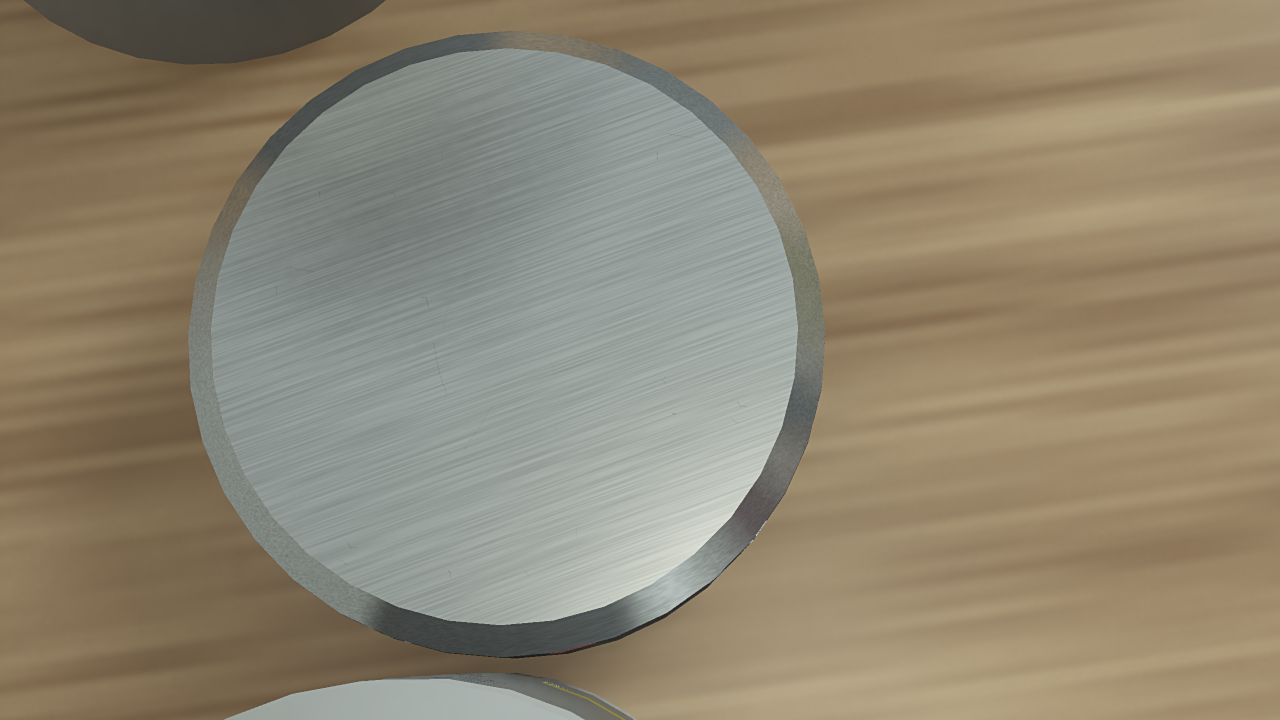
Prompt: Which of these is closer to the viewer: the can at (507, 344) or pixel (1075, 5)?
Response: the can at (507, 344)

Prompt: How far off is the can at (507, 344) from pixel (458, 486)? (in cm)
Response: 2.0 cm

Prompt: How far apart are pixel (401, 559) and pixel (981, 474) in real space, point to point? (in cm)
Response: 9.0 cm

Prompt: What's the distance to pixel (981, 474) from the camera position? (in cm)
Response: 25.6 cm

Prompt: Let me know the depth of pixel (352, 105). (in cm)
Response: 23.0 cm

